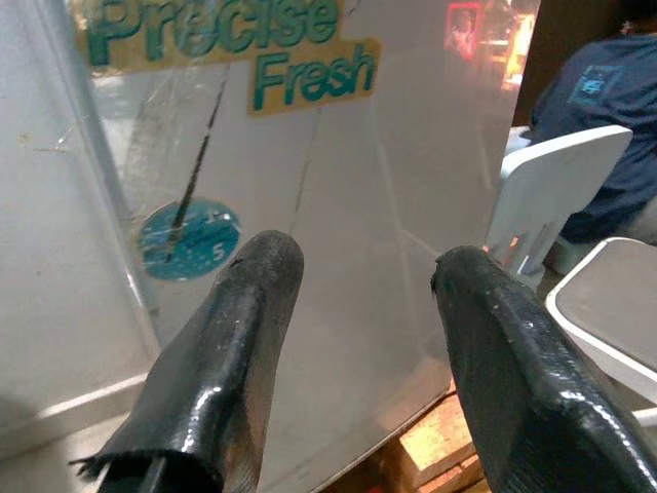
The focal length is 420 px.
Input: Is the surface at (x=471, y=164) or is the round blue sticker at (x=186, y=237) the farther one from the camera? Tell me briefly.
Output: The farther one is the surface at (x=471, y=164).
Input: How far into the scene is the surface at (x=157, y=98), counting from the camera (centimeters)? Tell me briefly.
Output: That's 23.7 centimetres.
Input: What distance separates the surface at (x=239, y=283) from the camera (centimeters)? Tell me briefly.
Output: Maybe 7.2 centimetres.
